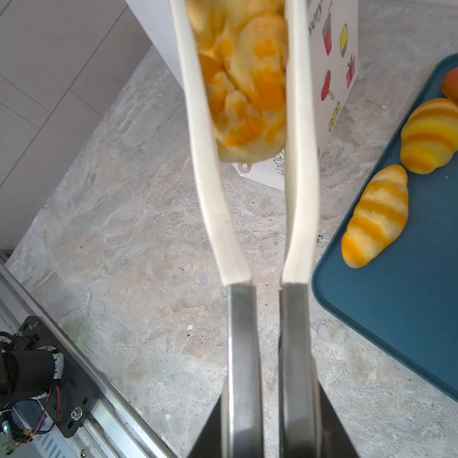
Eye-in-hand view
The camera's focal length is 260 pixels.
approx. length of the striped croissant at (x=378, y=221) (centimeters) ... 13.1
